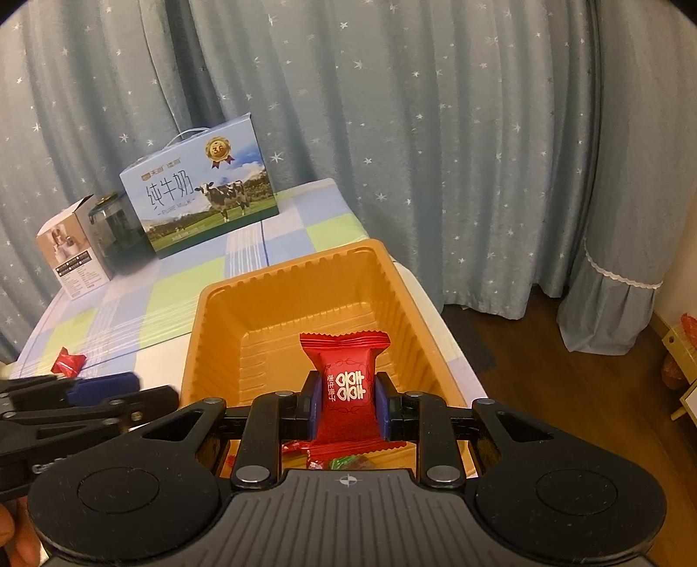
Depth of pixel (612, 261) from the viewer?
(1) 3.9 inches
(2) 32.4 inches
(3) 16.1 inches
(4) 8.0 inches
2
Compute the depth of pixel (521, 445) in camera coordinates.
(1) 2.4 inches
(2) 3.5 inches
1
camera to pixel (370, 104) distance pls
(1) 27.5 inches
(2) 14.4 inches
1
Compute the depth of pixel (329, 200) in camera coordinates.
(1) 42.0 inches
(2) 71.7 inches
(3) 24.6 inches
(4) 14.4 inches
3
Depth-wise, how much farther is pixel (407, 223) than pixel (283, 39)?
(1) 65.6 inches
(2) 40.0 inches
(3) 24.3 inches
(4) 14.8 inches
4
